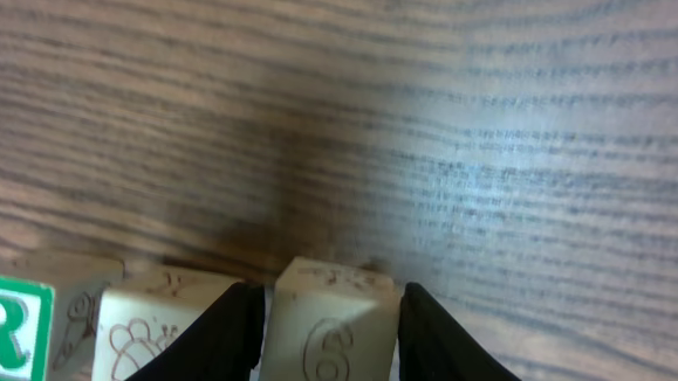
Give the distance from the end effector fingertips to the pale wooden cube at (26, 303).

7.5cm.

